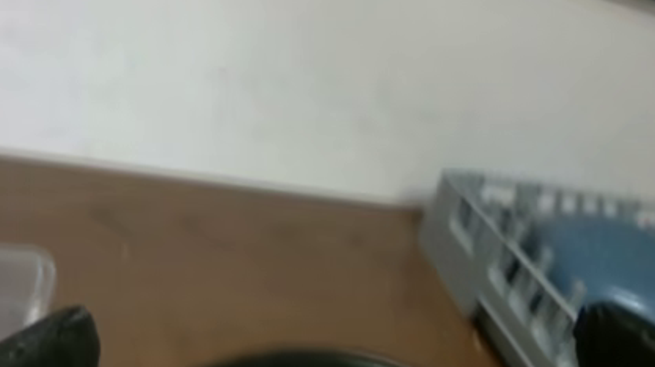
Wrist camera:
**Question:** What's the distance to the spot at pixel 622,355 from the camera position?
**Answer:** 3in

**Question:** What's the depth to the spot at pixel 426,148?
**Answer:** 28in

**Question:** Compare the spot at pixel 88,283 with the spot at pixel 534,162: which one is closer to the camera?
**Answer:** the spot at pixel 88,283

